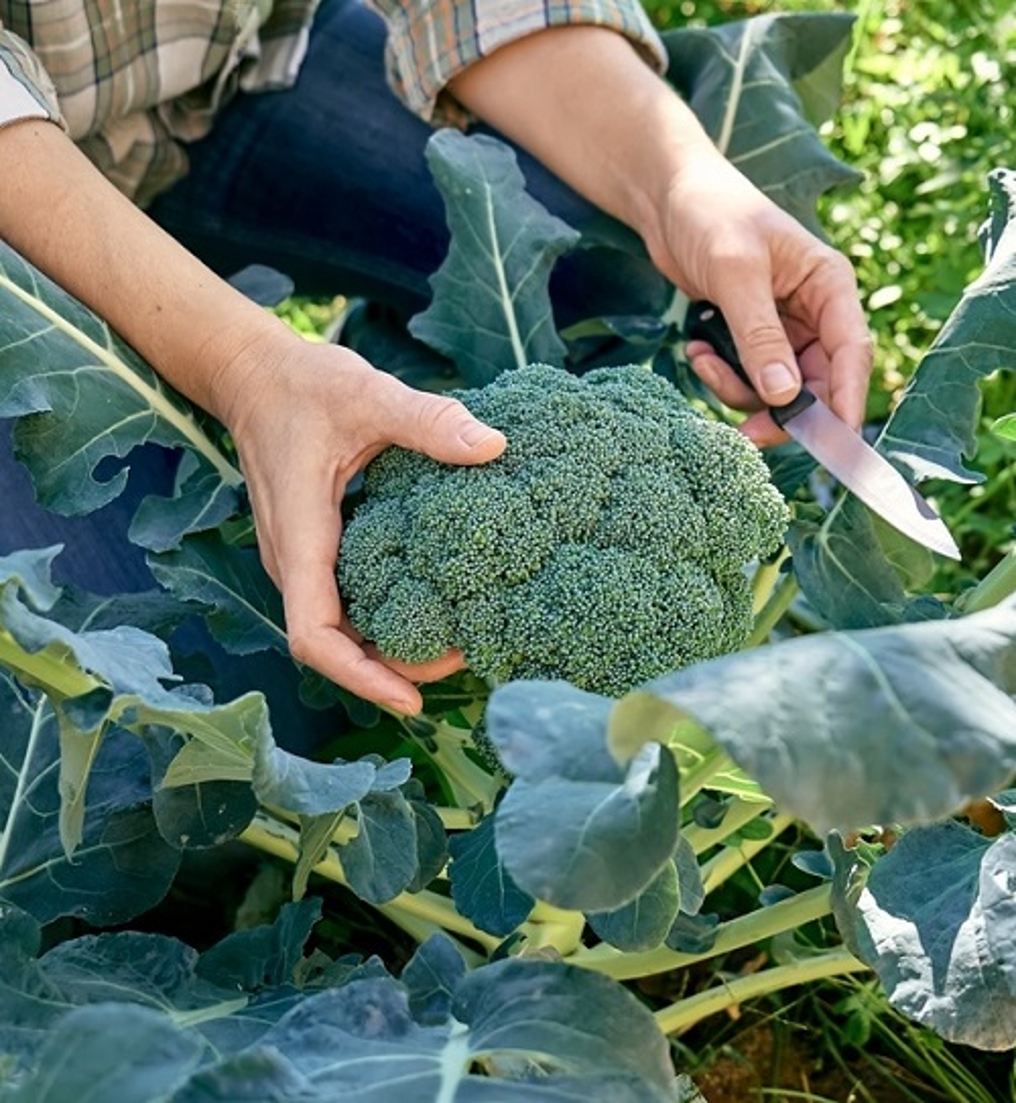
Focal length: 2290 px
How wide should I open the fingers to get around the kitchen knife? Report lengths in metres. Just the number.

0.02

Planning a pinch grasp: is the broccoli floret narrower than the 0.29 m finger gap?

yes

